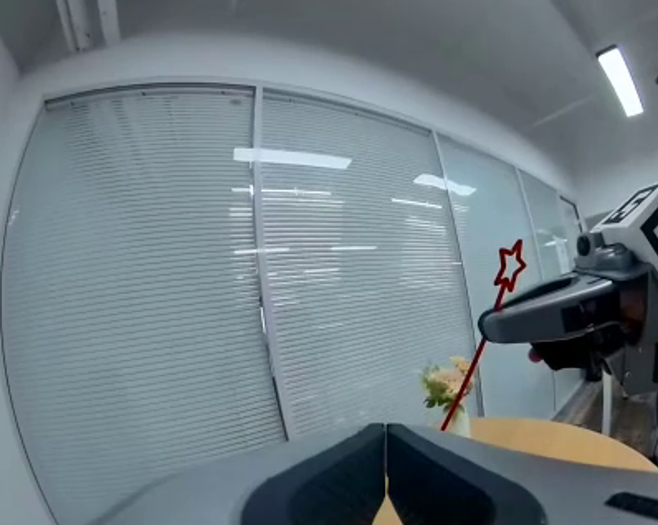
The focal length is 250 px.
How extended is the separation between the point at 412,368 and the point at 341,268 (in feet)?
1.914

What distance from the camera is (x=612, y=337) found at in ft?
0.363

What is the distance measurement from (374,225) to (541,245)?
5.750 feet

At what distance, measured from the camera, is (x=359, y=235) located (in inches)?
44.44

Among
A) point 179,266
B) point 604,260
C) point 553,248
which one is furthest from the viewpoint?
point 553,248

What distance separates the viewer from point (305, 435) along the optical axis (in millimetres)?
843

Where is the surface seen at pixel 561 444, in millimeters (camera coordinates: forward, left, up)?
(403, -660, -521)

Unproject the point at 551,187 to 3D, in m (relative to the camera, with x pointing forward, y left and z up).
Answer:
(2.109, -2.406, 0.963)

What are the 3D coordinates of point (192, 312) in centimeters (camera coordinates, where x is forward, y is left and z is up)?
(83.8, 48.0, -16.1)

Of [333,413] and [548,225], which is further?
[548,225]

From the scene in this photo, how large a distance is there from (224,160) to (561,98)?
3.683 m

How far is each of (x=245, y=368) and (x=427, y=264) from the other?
969 mm

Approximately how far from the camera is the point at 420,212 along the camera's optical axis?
1289mm

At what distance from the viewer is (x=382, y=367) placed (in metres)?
1.014

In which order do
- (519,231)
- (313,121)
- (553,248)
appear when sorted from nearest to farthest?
(313,121), (519,231), (553,248)

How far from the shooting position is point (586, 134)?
2251mm

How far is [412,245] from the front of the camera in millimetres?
1217

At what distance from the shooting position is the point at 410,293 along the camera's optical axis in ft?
3.769

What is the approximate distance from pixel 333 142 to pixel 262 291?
784 mm

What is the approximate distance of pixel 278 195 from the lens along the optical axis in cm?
104.9

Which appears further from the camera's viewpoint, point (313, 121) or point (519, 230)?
point (519, 230)

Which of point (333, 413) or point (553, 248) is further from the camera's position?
point (553, 248)

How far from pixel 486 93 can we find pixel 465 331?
2344 millimetres
